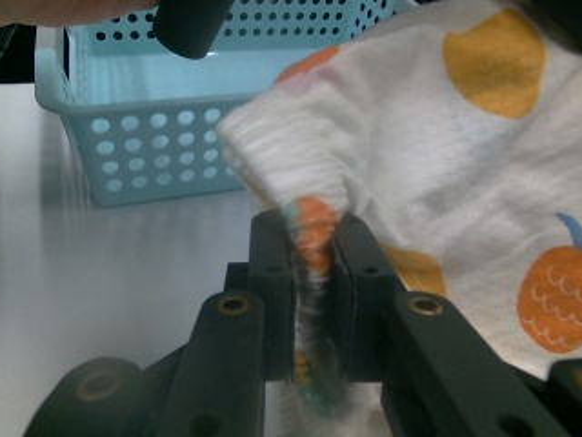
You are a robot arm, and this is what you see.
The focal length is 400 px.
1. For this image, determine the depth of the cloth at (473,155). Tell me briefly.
About 11.9 cm.
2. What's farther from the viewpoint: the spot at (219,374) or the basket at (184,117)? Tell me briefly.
The basket at (184,117), by depth.
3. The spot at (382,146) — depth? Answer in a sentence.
Its depth is about 12.1 cm.
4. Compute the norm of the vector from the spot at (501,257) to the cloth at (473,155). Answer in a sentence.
They're about 3.1 cm apart.
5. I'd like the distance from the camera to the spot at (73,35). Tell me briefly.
Estimated at 29.0 cm.
